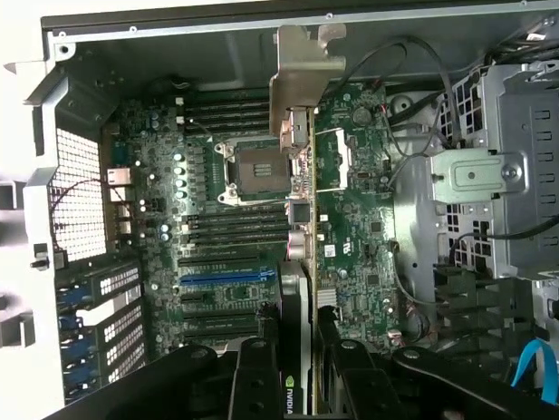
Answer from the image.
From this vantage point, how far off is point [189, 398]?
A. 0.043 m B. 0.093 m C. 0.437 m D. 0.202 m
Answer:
B
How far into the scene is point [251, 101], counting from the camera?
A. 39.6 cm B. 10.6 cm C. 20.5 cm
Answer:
A
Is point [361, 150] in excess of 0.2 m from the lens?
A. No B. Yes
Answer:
B
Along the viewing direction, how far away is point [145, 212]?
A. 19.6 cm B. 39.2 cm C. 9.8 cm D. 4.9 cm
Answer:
B
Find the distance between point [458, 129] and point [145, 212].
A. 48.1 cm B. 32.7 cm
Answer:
B
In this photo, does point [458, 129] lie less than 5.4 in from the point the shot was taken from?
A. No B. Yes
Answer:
A
